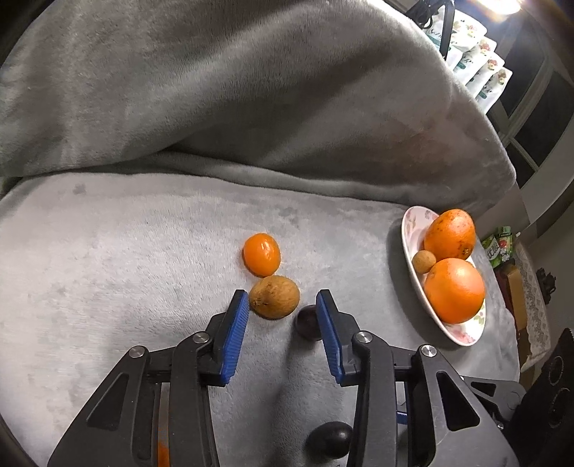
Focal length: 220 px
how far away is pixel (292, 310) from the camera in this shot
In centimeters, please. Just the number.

12.9

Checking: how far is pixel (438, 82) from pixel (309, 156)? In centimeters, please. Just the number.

15.3

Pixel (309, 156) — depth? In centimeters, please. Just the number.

20.0

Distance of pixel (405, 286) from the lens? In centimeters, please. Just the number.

19.2

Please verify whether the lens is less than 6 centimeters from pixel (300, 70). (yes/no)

No

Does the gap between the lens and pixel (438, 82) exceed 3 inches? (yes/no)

Yes

